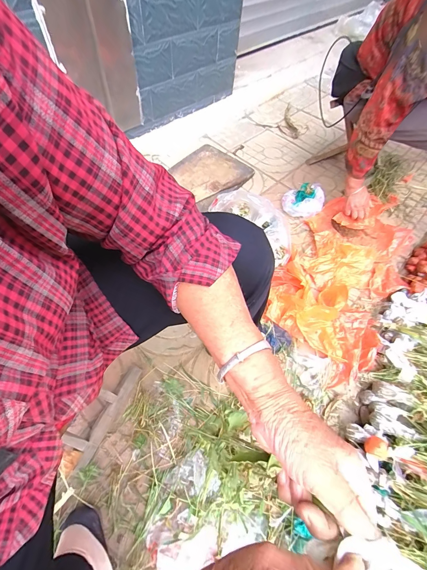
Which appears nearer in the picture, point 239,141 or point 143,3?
point 143,3

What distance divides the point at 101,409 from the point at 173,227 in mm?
593

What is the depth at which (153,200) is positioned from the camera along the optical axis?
9.77 inches

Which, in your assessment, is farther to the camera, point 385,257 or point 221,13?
point 221,13

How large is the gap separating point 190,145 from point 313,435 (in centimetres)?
137.7

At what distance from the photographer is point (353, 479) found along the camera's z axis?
0.219 metres

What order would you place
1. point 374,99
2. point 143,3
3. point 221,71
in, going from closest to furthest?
point 374,99 < point 143,3 < point 221,71

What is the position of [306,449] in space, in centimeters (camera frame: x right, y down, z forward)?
(7.3, 12.9, 21.3)

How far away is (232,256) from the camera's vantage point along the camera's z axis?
299 millimetres

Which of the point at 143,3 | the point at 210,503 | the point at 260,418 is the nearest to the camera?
the point at 260,418

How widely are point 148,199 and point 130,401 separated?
606 millimetres

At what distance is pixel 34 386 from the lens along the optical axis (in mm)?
187

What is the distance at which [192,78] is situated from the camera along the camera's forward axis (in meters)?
1.212

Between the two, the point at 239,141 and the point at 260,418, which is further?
the point at 239,141

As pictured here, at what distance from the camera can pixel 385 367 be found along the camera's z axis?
76.9 centimetres

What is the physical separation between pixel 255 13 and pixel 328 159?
1232mm

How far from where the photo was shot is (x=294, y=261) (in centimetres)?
83.0

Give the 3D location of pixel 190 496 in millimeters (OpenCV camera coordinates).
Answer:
(-49, 455, 583)

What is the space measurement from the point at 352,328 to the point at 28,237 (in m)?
0.843

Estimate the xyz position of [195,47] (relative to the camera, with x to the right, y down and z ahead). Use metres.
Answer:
(-0.075, -0.993, 1.134)

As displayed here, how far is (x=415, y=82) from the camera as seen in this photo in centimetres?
71.3

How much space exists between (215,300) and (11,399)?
0.559 feet

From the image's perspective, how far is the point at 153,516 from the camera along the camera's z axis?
56.9 centimetres
